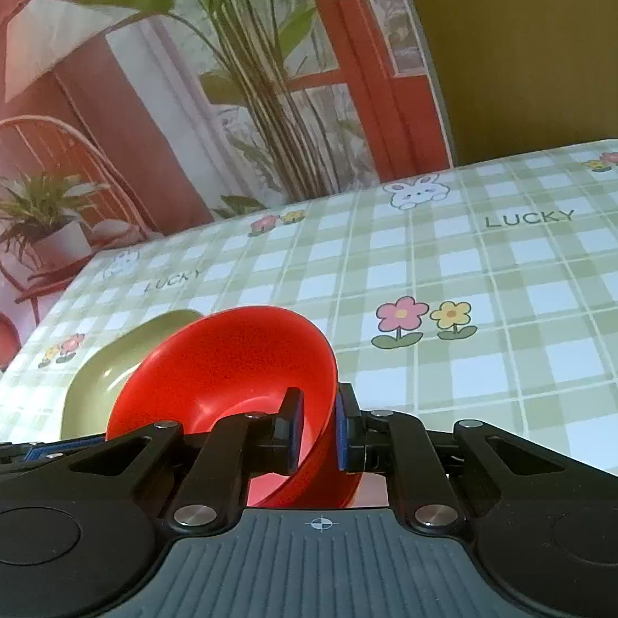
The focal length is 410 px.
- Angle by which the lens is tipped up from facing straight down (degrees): 54
